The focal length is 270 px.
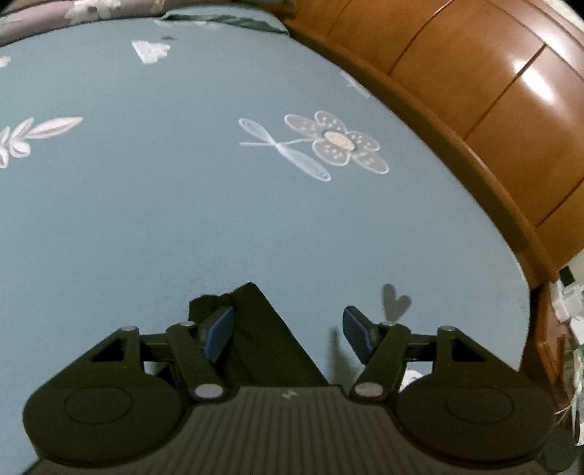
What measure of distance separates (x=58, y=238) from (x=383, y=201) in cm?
33.1

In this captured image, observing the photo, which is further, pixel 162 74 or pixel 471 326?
pixel 162 74

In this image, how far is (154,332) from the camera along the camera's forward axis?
0.14 m

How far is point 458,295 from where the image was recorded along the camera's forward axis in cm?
27.9

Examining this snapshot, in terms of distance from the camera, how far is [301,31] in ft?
2.23

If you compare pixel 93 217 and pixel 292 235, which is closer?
pixel 93 217

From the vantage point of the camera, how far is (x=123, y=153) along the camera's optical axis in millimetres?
200

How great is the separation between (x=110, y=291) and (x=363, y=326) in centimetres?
14.5

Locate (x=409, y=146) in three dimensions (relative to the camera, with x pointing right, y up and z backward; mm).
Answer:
(240, 198, -477)

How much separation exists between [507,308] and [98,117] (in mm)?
609

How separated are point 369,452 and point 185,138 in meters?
0.28

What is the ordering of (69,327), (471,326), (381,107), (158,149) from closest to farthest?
(69,327) < (158,149) < (471,326) < (381,107)

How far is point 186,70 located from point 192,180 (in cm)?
25.1

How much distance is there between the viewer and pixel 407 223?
1.018ft

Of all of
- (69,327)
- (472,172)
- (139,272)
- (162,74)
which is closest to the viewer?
(69,327)

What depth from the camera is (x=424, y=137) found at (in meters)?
0.54

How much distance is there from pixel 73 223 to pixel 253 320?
14.7 cm

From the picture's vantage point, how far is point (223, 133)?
0.879ft

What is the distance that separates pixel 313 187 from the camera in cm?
27.3

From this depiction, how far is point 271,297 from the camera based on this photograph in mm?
185

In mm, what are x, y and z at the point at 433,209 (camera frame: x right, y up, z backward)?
(218, 54, -364)

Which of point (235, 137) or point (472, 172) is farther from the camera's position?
point (472, 172)

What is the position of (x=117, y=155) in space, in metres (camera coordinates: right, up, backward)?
(-0.152, 0.080, -0.195)
